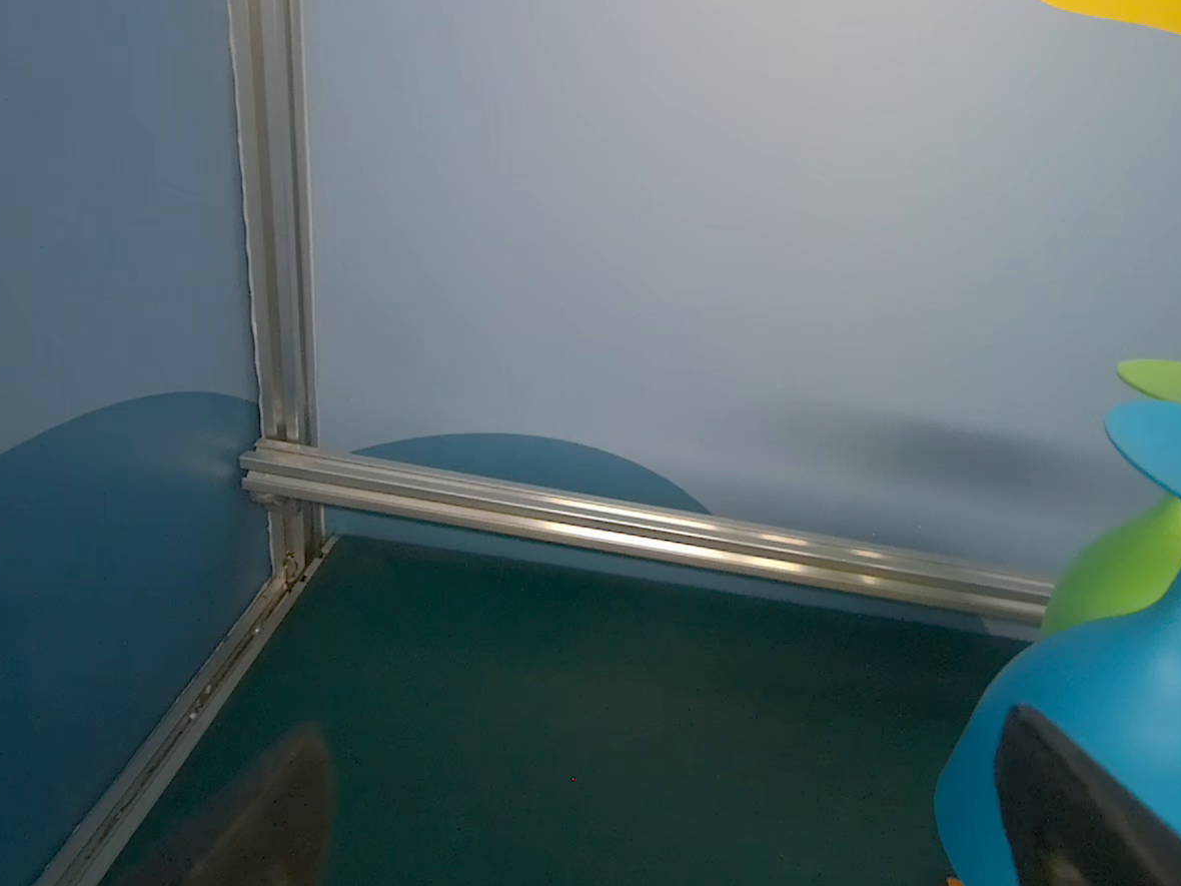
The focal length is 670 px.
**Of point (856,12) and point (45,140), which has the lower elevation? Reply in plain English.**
Point (45,140) is lower.

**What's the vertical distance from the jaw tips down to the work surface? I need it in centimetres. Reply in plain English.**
The tips are 34.1 centimetres up.

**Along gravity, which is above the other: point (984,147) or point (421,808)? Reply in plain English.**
It's point (984,147).

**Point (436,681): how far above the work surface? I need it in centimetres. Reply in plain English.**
Its height is 0.0 centimetres.

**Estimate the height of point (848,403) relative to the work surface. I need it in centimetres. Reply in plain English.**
It's 17.7 centimetres up.

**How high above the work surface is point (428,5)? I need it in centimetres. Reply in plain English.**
Its height is 39.5 centimetres.

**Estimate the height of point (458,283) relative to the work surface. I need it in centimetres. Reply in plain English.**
It's 21.6 centimetres up.

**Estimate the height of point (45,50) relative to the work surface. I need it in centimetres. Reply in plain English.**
Its height is 35.7 centimetres.

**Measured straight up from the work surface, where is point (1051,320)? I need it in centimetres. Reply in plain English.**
Its height is 27.0 centimetres.

